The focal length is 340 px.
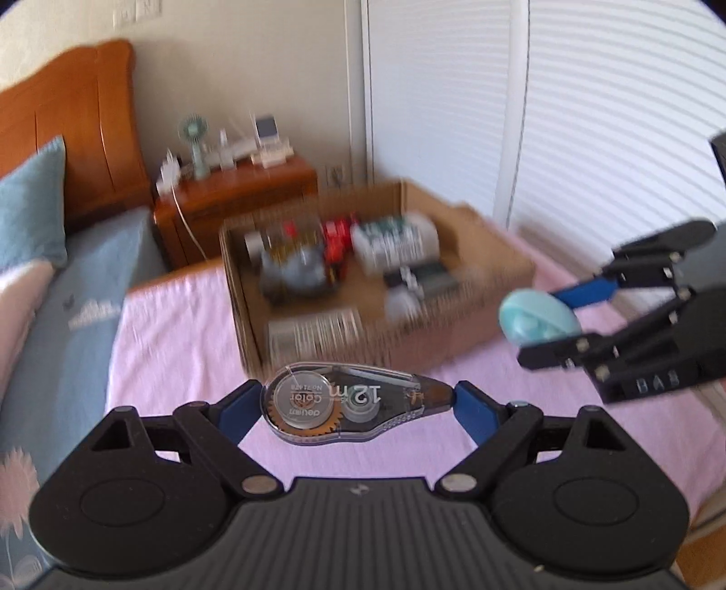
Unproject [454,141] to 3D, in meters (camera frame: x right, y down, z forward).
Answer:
(0.255, -0.433, 0.799)

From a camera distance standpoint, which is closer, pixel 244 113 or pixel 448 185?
pixel 448 185

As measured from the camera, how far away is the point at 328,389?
13.9cm

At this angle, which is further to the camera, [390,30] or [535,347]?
[390,30]

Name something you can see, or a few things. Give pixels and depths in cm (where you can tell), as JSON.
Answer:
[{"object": "pink bedspread", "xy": [172, 317], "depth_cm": 35.0}, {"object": "light-blue case", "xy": [537, 317], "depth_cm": 18.2}, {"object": "cardboard box", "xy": [481, 299], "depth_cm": 24.9}, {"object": "clear correction tape dispenser", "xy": [345, 401]}]

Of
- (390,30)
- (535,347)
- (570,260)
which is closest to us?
(535,347)

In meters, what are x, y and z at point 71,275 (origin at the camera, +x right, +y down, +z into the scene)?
(-0.688, -0.070, 0.591)

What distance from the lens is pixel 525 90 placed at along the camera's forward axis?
492 mm

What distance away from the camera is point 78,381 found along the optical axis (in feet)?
1.230

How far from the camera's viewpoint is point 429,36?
686mm

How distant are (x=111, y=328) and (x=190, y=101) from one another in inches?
34.27

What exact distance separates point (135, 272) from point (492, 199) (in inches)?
33.00

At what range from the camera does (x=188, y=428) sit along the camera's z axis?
78mm

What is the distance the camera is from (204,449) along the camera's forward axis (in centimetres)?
7.0

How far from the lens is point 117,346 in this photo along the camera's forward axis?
317mm

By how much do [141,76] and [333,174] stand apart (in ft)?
2.864

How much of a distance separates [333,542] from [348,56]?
4.548 ft

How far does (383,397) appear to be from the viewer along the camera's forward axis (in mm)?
138
